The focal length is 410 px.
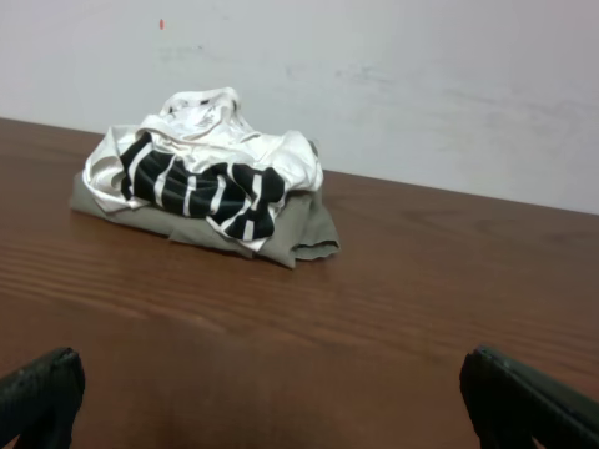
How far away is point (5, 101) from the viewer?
0.575 metres

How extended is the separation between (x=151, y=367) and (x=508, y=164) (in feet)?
1.868

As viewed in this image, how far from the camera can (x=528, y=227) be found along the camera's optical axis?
57.6cm

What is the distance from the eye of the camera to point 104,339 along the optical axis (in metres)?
0.285

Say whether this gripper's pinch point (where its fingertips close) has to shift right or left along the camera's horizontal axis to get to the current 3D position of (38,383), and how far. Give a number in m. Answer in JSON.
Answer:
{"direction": "left", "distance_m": 0.044}

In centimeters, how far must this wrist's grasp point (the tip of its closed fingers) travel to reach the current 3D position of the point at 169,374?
20.7

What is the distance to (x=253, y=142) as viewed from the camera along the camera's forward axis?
42.6 centimetres

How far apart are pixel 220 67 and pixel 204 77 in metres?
0.027

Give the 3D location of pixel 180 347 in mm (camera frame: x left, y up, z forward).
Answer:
(88, -90, 293)

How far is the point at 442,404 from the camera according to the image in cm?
29.6

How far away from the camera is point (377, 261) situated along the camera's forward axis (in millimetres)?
438

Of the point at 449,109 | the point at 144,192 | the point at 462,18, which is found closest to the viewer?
the point at 144,192

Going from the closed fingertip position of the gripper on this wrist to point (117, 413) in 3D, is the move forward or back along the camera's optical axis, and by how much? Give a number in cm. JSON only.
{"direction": "forward", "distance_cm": 14.7}

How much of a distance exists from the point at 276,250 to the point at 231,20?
1.072 feet

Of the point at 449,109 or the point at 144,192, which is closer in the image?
the point at 144,192

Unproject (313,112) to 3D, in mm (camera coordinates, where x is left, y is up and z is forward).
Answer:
(-19, 159, 579)

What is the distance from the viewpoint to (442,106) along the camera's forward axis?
0.574 meters

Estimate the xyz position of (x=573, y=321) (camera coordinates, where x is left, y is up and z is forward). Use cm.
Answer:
(-26.9, -9.5, 41.2)

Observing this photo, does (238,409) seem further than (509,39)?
No

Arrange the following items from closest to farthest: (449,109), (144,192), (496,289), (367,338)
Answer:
(367,338), (144,192), (496,289), (449,109)

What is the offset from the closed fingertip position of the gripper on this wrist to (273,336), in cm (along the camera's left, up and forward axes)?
(1.4, -5.4, 22.5)

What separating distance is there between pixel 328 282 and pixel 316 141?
0.262m

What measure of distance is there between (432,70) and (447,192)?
0.182 meters

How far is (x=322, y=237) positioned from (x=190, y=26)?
1.110 feet

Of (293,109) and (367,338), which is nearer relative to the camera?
(367,338)

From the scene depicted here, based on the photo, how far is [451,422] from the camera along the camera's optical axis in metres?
0.284

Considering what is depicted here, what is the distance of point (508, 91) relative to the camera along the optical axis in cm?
56.3
